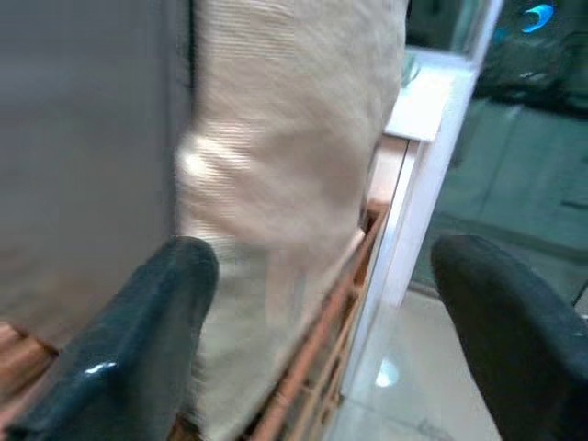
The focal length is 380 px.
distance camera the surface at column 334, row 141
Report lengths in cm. 23.0 centimetres.
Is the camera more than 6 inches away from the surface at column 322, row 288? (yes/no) Yes.
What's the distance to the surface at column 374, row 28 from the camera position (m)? 0.234 metres.
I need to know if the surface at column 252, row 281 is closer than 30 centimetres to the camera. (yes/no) Yes.
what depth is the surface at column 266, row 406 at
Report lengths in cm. 28.6 centimetres.
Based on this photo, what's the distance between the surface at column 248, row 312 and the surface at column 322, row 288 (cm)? 15.9 centimetres.
